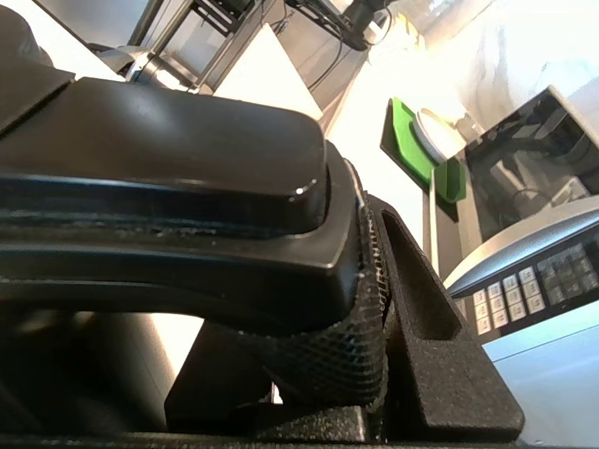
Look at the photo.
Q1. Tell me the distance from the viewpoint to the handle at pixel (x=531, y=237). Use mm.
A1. Roughly 454 millimeters.

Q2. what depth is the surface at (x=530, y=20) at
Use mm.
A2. About 1114 millimeters from the camera.

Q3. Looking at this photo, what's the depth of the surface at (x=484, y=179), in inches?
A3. It's about 24.9 inches away.

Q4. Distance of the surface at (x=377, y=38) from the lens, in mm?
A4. That's 1149 millimeters.

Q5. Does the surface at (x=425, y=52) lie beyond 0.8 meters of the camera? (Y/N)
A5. Y

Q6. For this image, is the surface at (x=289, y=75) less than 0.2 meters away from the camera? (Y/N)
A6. N

